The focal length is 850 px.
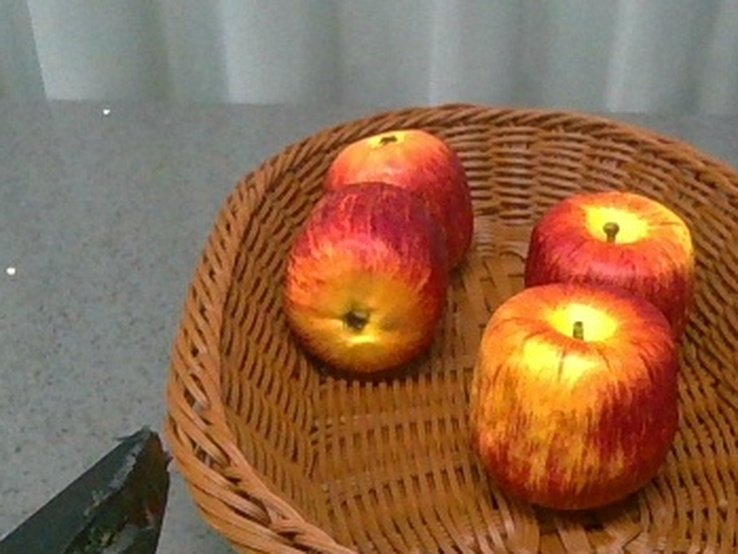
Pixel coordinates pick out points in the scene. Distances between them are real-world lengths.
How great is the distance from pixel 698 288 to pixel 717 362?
0.04 meters

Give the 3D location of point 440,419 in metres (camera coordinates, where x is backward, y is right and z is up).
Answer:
(-0.320, 0.028, -0.054)

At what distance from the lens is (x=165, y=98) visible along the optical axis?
2.351ft

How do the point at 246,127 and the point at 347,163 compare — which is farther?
the point at 246,127

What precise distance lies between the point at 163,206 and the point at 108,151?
0.349 ft

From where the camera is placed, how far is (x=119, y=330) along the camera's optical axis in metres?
0.40

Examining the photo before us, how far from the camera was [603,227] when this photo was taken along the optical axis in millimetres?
325

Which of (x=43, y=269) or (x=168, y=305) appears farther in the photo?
(x=43, y=269)

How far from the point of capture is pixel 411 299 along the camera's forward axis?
0.32 metres

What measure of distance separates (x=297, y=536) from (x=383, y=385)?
0.14 m

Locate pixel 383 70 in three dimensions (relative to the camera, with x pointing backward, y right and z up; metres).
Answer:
(-0.682, 0.013, 0.167)

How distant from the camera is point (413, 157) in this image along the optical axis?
37.2cm

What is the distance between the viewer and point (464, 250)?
1.291 feet

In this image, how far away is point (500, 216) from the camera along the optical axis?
1.485 ft

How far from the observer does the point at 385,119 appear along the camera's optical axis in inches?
17.47

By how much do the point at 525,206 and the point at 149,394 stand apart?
217 mm

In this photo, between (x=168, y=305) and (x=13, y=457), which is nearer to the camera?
(x=13, y=457)

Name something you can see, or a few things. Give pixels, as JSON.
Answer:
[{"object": "woven brown wicker basket", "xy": [282, 476]}]
